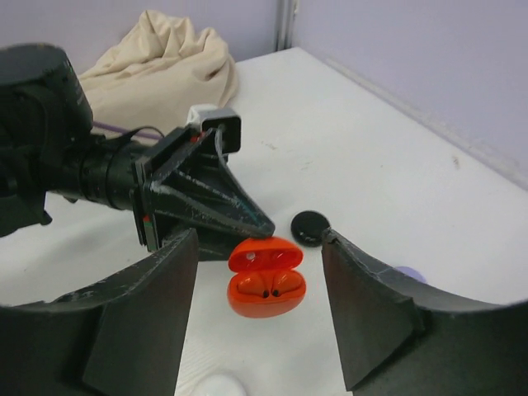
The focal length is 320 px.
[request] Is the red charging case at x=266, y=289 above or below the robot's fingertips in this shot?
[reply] below
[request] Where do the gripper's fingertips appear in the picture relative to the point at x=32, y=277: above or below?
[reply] above
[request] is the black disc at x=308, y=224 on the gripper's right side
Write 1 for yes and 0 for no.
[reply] 1
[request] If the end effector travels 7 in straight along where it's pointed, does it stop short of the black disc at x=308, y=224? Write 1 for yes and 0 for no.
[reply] 0
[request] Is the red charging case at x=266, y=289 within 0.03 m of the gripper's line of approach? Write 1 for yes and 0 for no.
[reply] 0
